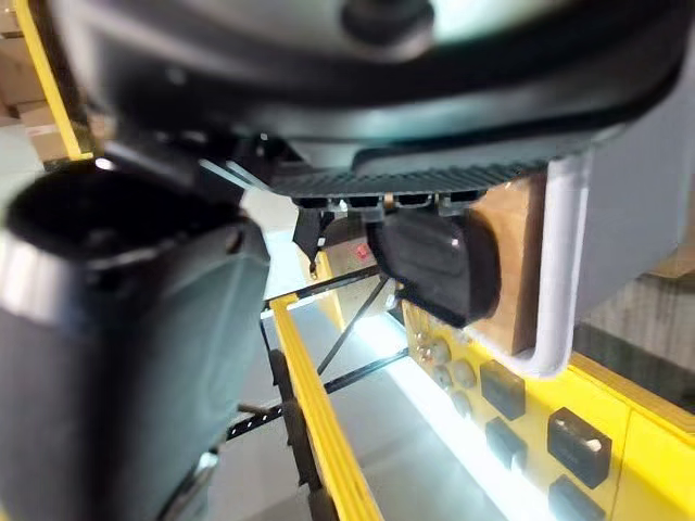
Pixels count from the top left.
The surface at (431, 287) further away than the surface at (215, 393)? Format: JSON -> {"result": true}
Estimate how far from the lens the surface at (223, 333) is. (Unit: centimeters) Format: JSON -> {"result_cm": 6.1}
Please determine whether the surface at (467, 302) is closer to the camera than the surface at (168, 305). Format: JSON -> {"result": false}
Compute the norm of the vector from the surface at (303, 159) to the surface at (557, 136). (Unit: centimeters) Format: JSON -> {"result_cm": 4.5}
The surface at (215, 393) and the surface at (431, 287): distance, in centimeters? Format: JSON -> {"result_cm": 37.7}
